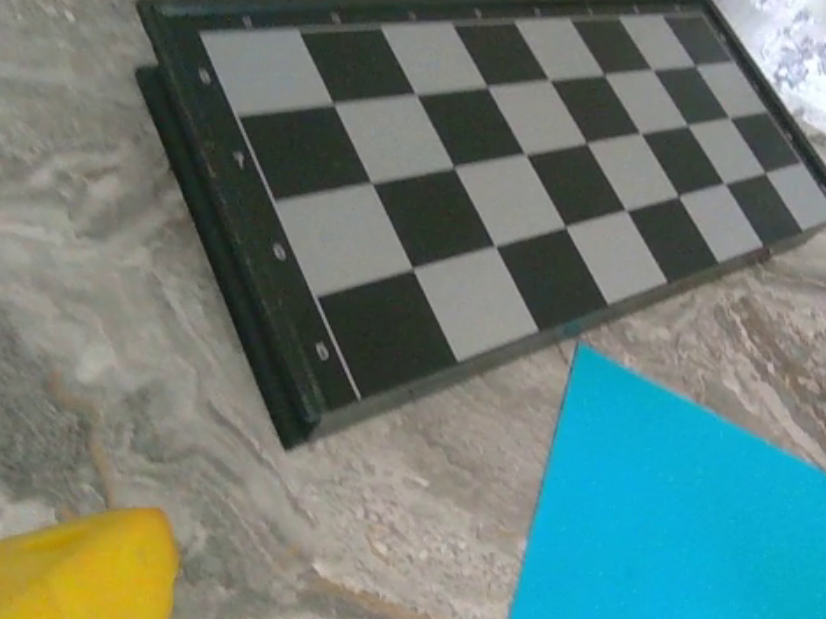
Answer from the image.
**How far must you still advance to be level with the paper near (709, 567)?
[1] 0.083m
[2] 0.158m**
[2] 0.158m

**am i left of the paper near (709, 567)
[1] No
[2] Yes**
[2] Yes

